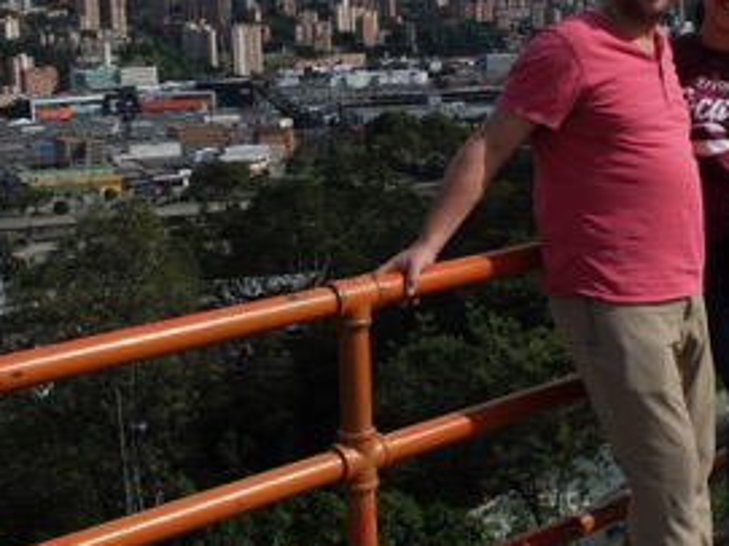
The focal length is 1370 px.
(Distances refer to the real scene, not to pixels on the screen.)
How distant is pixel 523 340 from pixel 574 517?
57.8ft

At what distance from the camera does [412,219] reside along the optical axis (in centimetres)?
3101

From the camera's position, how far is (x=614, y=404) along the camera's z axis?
2.44 metres

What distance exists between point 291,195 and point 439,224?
88.6 ft

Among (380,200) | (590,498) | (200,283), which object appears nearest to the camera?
(590,498)

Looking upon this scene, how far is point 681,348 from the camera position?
96.6 inches

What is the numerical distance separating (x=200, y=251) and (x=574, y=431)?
50.1 ft

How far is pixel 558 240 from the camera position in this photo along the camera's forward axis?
2.39 metres

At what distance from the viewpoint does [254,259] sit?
2930cm

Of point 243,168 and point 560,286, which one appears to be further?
point 243,168

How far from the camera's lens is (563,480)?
15751 mm

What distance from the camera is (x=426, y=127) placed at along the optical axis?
1646 inches

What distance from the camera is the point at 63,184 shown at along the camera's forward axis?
74.2 metres

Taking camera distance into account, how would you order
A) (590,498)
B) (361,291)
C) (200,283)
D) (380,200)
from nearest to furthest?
(361,291), (590,498), (200,283), (380,200)

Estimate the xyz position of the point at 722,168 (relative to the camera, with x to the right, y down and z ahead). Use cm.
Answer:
(69, -20, 262)

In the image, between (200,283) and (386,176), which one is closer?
(200,283)

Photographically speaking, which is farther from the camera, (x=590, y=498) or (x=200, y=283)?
(x=200, y=283)

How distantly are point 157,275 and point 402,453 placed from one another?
64.8 ft

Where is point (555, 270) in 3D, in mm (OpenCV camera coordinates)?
(335, -5, 2397)

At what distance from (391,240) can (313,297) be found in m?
27.4

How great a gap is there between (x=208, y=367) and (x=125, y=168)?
56.9m

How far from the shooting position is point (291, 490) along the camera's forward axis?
229cm

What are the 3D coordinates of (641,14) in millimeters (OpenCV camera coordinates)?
(479, -447, 2346)
